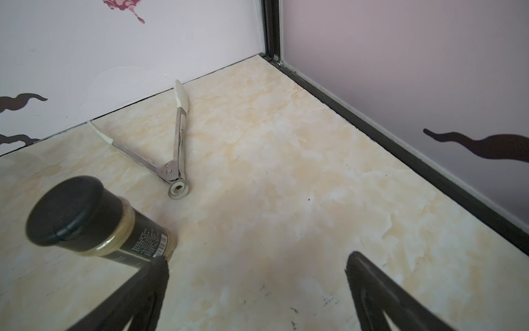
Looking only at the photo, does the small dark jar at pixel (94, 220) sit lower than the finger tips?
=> No.
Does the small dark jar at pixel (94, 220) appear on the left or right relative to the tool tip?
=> Left.
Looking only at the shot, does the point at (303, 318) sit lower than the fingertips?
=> Yes.
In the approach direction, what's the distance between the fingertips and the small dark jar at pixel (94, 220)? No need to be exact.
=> 1 inch.
